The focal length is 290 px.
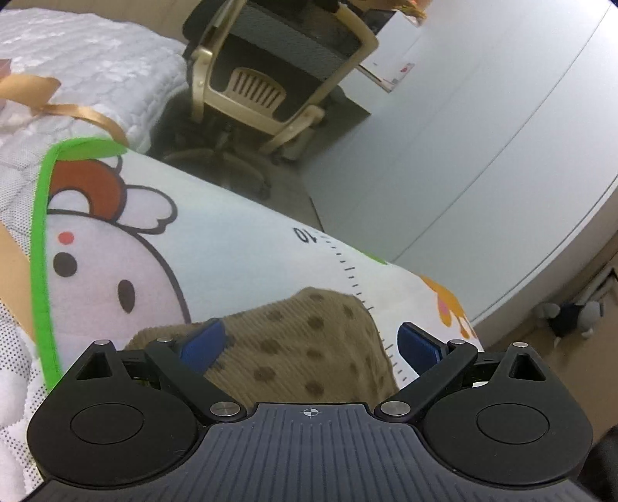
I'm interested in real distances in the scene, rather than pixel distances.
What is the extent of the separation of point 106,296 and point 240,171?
1.263m

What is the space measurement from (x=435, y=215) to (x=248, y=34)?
89.1cm

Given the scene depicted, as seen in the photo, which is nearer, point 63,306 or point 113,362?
point 113,362

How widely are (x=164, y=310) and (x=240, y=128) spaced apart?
0.862 metres

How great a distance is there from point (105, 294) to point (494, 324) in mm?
1060

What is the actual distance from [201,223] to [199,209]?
0.64 inches

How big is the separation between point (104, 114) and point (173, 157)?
837 millimetres

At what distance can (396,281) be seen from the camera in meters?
0.385

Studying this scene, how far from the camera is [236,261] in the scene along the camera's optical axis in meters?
0.235

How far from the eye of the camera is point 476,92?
880 millimetres

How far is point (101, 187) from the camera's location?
18.8cm

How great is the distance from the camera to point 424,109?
3.625ft

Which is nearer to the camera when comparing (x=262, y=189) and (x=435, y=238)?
(x=435, y=238)

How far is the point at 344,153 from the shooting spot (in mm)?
1525

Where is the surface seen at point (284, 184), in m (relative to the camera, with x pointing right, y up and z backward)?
(-0.143, 0.413, -1.645)

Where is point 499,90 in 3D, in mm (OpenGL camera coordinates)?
(721, 627, -789)

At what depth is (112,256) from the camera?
0.165m

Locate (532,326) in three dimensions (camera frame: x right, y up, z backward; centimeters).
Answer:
(102.9, -32.4, -101.7)

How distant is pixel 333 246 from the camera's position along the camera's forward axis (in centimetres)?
33.2

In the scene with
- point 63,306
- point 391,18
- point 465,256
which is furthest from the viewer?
point 391,18

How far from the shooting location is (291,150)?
180.5 cm

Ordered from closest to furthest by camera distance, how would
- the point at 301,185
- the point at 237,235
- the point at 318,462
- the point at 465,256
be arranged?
1. the point at 318,462
2. the point at 237,235
3. the point at 465,256
4. the point at 301,185

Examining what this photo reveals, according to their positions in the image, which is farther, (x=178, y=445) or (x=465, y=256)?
(x=465, y=256)
